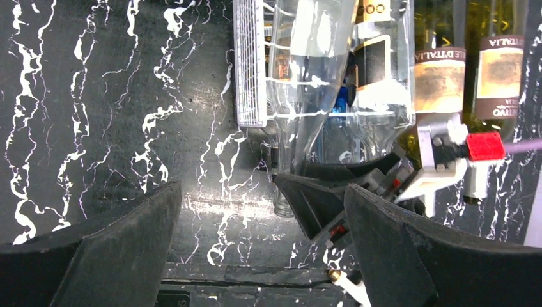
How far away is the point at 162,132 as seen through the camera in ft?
1.302

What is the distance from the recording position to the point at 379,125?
31.1 centimetres

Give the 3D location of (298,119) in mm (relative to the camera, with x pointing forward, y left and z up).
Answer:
(314, -36, 42)

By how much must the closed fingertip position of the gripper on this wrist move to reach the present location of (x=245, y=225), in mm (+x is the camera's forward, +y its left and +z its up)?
(297, 30, -94)

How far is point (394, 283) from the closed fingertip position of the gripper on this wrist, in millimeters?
77

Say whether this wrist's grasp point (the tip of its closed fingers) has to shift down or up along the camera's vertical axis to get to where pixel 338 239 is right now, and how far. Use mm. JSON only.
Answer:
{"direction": "down", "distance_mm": 62}

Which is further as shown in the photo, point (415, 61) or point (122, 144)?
point (122, 144)

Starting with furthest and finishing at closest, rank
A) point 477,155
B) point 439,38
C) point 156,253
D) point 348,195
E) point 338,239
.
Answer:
point 439,38
point 338,239
point 477,155
point 348,195
point 156,253

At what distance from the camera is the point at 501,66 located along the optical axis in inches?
13.24

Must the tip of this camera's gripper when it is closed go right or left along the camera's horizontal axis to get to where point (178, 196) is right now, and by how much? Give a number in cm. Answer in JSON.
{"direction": "left", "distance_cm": 4.5}

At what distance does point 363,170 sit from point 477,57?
0.229m

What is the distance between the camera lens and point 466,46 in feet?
1.171

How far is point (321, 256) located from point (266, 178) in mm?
180

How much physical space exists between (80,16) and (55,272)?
408mm

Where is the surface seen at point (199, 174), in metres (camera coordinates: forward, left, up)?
(0.417, 0.101, -0.028)

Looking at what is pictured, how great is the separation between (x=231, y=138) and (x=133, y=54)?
178mm

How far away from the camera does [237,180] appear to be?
43.5 centimetres

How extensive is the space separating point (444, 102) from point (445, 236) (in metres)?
0.305

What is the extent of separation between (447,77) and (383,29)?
10.1 cm

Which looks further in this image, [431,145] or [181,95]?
[181,95]

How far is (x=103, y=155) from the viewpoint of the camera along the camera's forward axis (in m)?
0.378

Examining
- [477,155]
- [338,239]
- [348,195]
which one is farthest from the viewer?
[338,239]

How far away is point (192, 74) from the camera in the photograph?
401mm

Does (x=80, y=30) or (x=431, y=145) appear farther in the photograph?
(x=80, y=30)

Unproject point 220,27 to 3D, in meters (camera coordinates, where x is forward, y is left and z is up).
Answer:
(0.406, 0.068, 0.190)

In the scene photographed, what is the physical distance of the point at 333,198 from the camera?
0.846 ft

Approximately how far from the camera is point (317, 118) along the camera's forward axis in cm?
31.5
